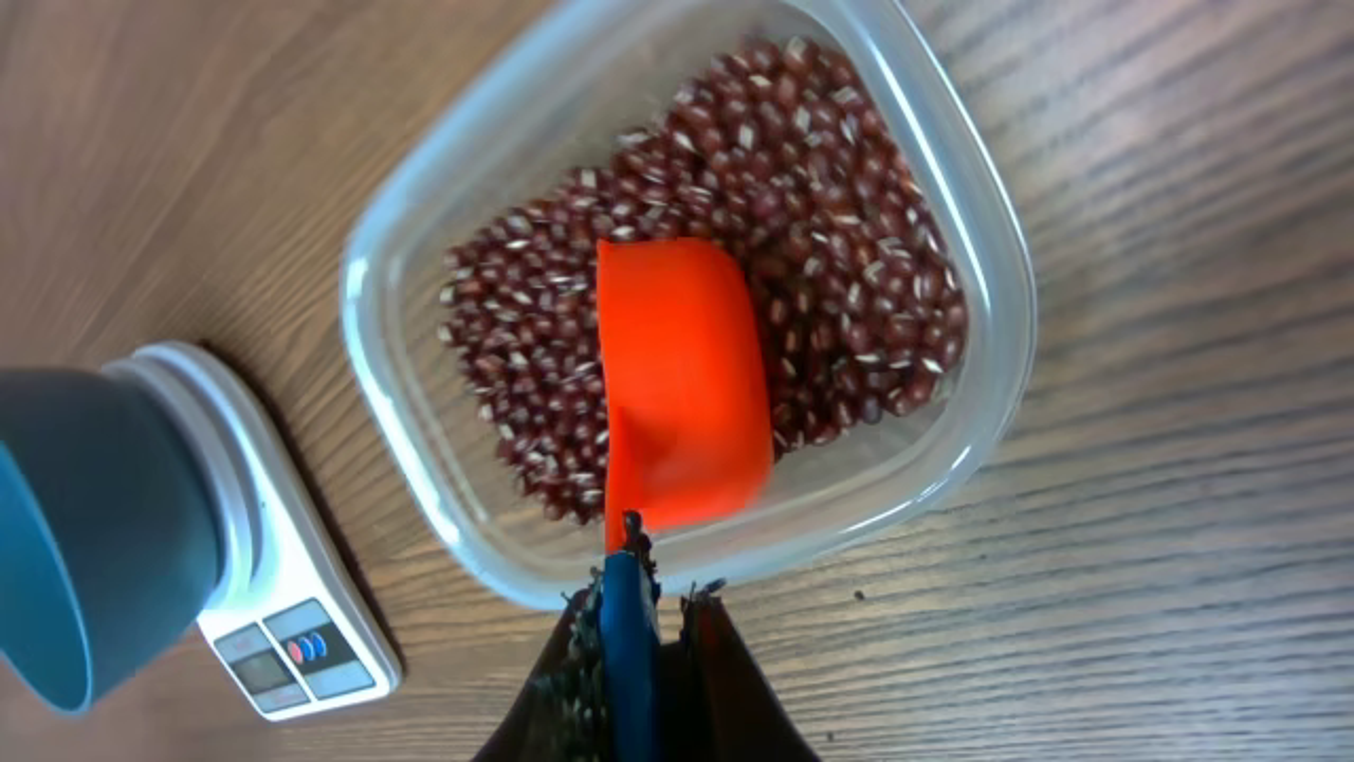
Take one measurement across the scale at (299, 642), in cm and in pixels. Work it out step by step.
True size ≈ 21.8 cm
Edges: (142, 347), (332, 708)
Size in pixels = sqrt((332 - 142)^2 + (708 - 347)^2) = 408 px
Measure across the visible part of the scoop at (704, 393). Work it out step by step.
True size ≈ 3.5 cm
Edges: (609, 397), (767, 392)
Size in pixels = sqrt((767 - 609)^2 + (397 - 392)^2) = 158 px
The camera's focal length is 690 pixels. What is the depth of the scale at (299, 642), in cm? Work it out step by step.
Distance from the camera = focal length * true size / size in pixels = 690 * 21.8 / 408 = 36.9 cm
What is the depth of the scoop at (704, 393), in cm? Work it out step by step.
Distance from the camera = focal length * true size / size in pixels = 690 * 3.5 / 158 = 15.3 cm
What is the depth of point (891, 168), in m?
0.14
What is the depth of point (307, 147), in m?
0.29
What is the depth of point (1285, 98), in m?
0.14
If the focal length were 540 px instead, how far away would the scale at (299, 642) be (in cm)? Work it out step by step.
Distance from the camera = focal length * true size / size in pixels = 540 * 21.8 / 408 = 28.9 cm
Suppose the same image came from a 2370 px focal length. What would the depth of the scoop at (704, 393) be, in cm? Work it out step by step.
Distance from the camera = focal length * true size / size in pixels = 2370 * 3.5 / 158 = 52.5 cm
